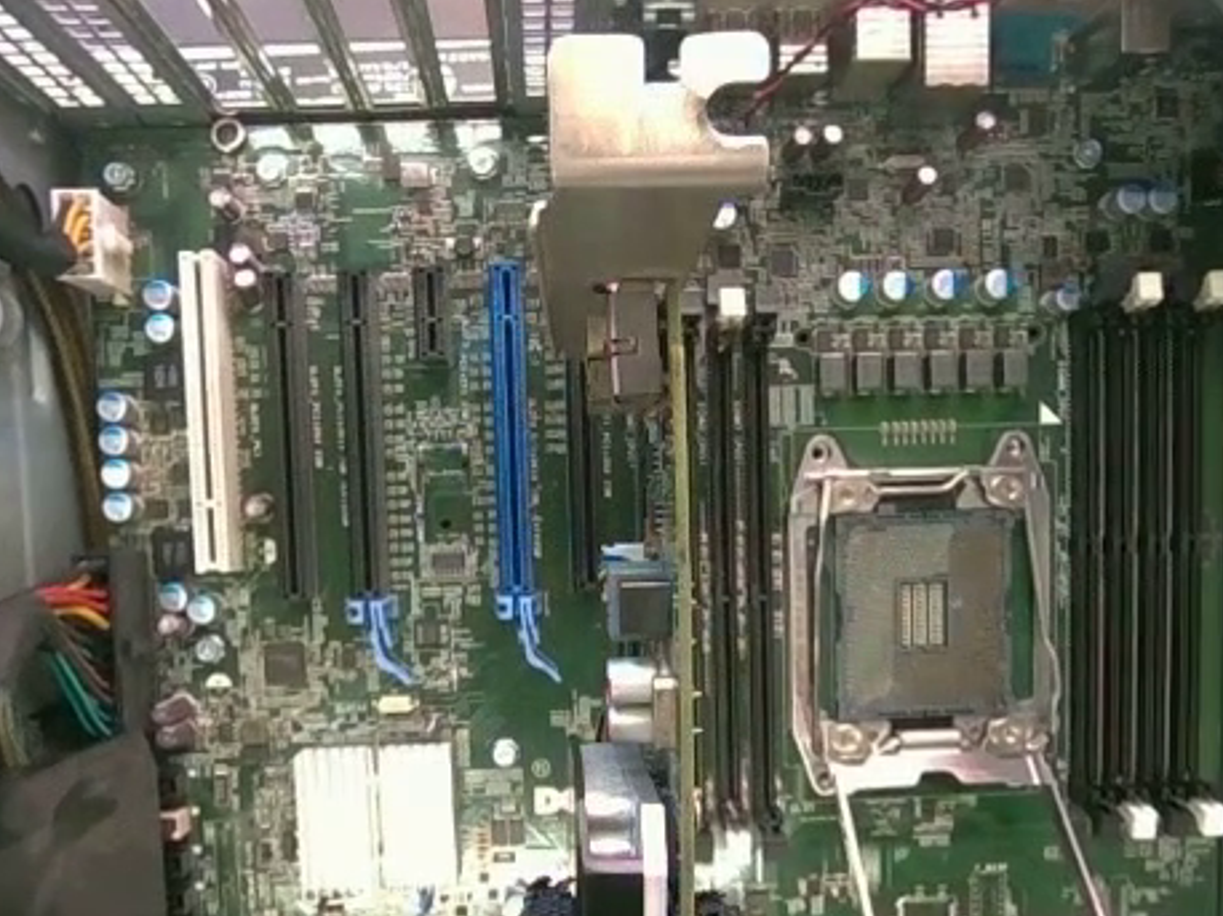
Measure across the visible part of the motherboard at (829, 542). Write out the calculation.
Physical span ≈ 31.2 cm
Endpoints: (129, 542), (1218, 542)
Span in the image = 1218 - 129 = 1089 px
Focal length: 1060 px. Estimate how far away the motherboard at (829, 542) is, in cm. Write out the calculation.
Depth = focal length × physical span / span in the image = 1060 × 31.2 / 1089 = 30.4 cm
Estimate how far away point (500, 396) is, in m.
0.29
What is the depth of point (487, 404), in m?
0.29
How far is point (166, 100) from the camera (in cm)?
27.3
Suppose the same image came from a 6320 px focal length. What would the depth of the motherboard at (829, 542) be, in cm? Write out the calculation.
Depth = focal length × physical span / span in the image = 6320 × 31.2 / 1089 = 181.1 cm
